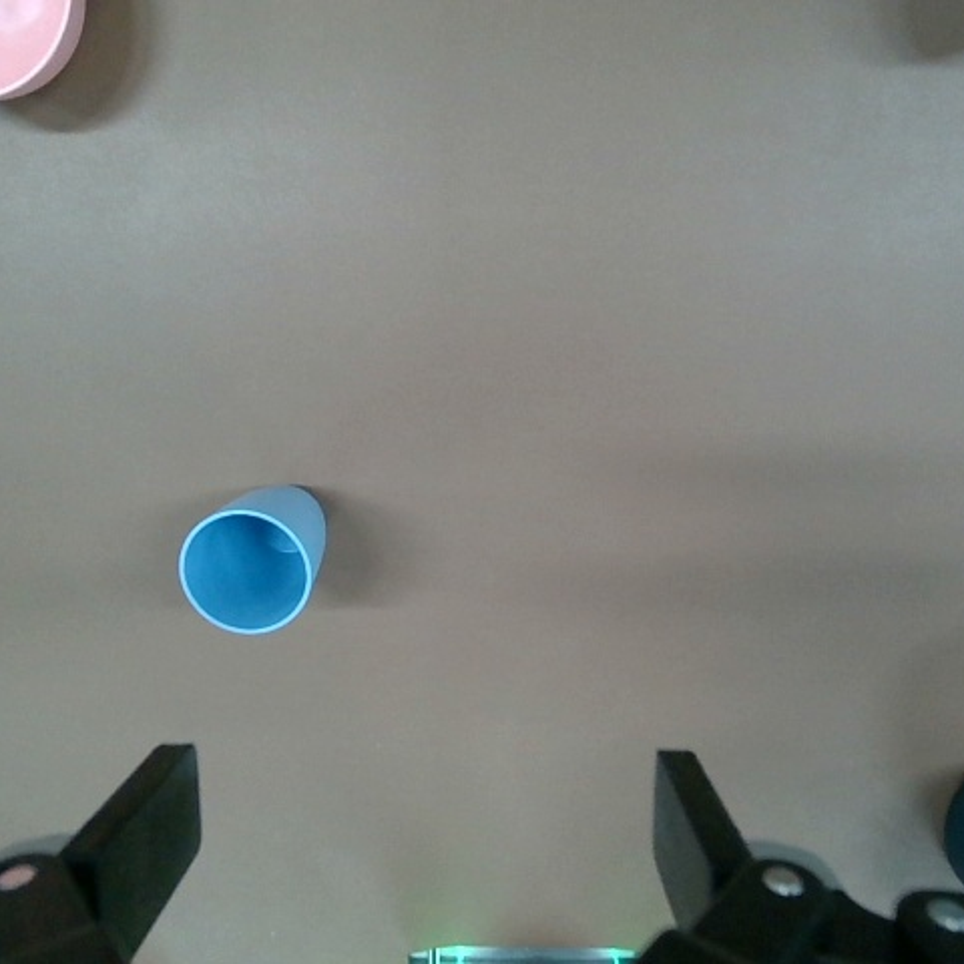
what's the side-to-side gap from the fingers to the greyer blue cup located at [250, 561] Answer: Left 14.8 cm.
How far forward must the end effector still travel before its fingertips draw even with the greyer blue cup located at [250, 561]? Answer: About 37.3 cm.
